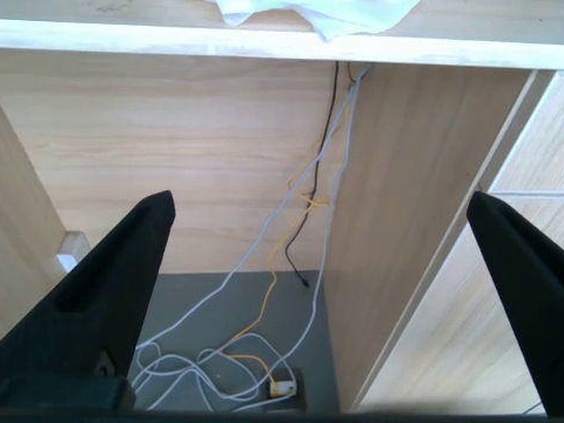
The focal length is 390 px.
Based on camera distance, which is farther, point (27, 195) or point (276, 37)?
point (27, 195)

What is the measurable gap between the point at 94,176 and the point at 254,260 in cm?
49.5

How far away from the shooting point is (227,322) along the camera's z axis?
113.4cm

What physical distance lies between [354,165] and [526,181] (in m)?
0.50

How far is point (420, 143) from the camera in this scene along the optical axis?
537 mm

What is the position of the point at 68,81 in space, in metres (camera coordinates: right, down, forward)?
(-0.417, -0.254, 0.797)

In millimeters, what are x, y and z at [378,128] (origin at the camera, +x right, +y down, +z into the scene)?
(174, -146, 702)

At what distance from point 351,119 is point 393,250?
34.4 cm

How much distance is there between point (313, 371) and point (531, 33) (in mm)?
966

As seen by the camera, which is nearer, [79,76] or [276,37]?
[276,37]

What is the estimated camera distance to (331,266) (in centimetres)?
107.8

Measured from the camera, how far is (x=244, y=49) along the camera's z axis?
25.5cm

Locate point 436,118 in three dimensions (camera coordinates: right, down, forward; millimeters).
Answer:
(195, -117, 493)

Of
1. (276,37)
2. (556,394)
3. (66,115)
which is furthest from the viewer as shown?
(66,115)

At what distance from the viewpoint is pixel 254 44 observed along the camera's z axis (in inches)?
9.91

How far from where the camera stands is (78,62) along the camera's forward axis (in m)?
0.77

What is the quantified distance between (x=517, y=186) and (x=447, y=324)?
277mm

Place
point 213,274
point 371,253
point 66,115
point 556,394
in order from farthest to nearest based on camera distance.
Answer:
point 213,274 > point 66,115 > point 371,253 > point 556,394

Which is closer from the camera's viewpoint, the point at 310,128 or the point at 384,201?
the point at 384,201

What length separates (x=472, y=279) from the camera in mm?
484

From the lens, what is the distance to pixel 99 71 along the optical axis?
30.90 inches

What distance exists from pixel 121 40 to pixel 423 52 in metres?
0.19

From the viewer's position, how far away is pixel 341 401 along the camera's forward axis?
99.3cm
